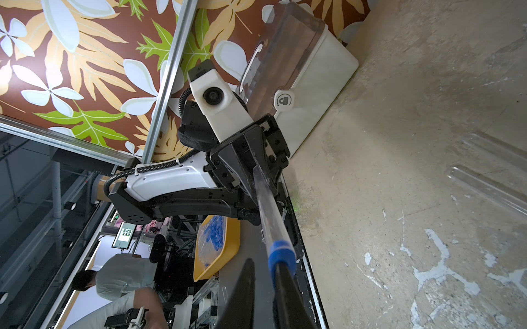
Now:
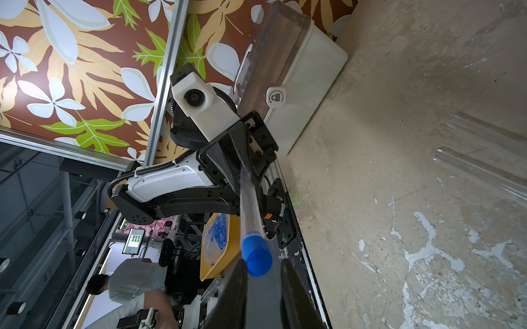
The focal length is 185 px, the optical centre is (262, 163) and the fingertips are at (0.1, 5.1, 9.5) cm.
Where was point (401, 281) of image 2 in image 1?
[409, 300]
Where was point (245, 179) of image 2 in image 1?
[260, 185]
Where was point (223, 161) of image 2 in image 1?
[237, 164]
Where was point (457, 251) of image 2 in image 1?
[472, 274]
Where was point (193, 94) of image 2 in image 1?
[212, 93]
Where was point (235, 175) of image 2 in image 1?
[250, 179]
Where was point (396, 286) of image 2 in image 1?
[404, 305]
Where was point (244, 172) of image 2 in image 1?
[260, 177]
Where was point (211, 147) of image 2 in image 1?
[224, 148]
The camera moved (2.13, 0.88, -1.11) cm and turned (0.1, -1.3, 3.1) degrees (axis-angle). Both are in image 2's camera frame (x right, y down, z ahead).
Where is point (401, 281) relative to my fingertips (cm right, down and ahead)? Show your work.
Match in image 1: (409, 300)
Lens distortion: small
With the camera's turn undone = (409, 300) rotated by (-0.1, 1.3, -3.1) degrees = (424, 295)
Shift in x = 424 - 401 = 23 px
Pixels from centre = 424 - 262 = 162 px
Depth = (focal length × move right - pixels from centre × move ahead) / shift = (185 × 2.13 - 162 × (-1.11)) / 23 = (394.05 - (-179.82)) / 23 = 573.87 / 23 = 25.0 cm
Right of the camera ≈ 18.8 cm
Down from the camera ≈ 14.9 cm
Offset = (right, down, depth) - fingertips = (18.8, 14.9, 25.0) - (0.1, 5.1, 9.5) = (18.7, 9.8, 15.5) cm
Between the fingers? no
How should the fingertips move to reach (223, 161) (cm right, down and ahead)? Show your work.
Match in image 1: (237, 164)
Lens distortion: small
With the camera's turn undone = (237, 164) rotated by (-0.1, 1.3, -3.1) degrees = (241, 166)
Shift in x = 241 - 223 = 18 px
Pixels from centre = 241 - 262 = -21 px
Depth = (focal length × move right - pixels from centre × move ahead) / shift = (185 × 2.13 - (-21) × (-1.11)) / 18 = (394.05 - 23.31) / 18 = 370.74 / 18 = 20.6 cm
Right of the camera = (x - centre x) × depth / focal length = (223 - 262) × 20.6 / 185 = -4.3 cm
Down from the camera = (y - centre y) × depth / focal length = (161 - 163) × 20.6 / 185 = -0.2 cm
Offset = (right, down, depth) - fingertips = (-4.3, -0.2, 20.6) - (0.1, 5.1, 9.5) = (-4.4, -5.3, 11.1) cm
Between the fingers? no
